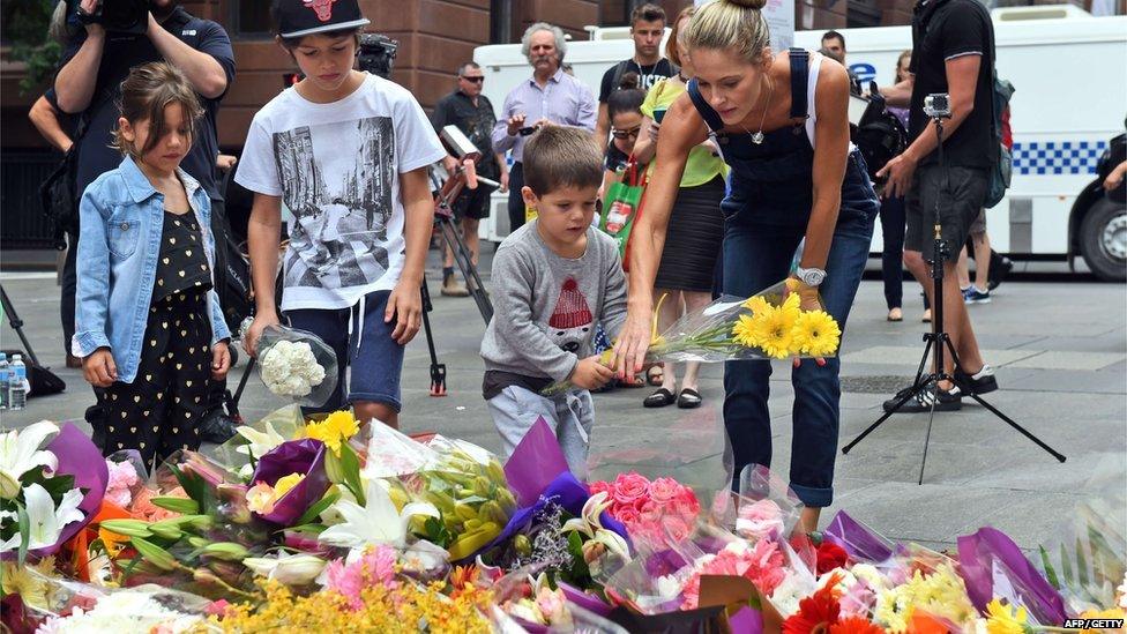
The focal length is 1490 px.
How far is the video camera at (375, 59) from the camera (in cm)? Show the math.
Edges: (380, 34), (372, 74)
Physical size ≈ 22.8 cm
Size in the image = √((380 − 372)² + (74 − 34)²) = 41 px
Distance = focal length × physical size / size in the image = 1490 × 22.8 / 41 = 828.6 cm
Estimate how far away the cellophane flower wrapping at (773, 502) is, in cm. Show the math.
Edges: (757, 464), (757, 539)
Physical size ≈ 14.5 cm
Size in the image = 539 − 464 = 75 px
Distance = focal length × physical size / size in the image = 1490 × 14.5 / 75 = 288.1 cm
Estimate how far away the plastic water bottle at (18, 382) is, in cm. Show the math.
Edges: (19, 354), (17, 410)
Physical size ≈ 30.2 cm
Size in the image = √((19 − 17)² + (410 − 354)²) = 56 px
Distance = focal length × physical size / size in the image = 1490 × 30.2 / 56 = 803.5 cm
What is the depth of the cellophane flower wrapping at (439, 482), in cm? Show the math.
Edges: (368, 424), (505, 525)
Physical size ≈ 32.6 cm
Size in the image = √((505 − 368)² + (525 − 424)²) = 170 px
Distance = focal length × physical size / size in the image = 1490 × 32.6 / 170 = 285.7 cm
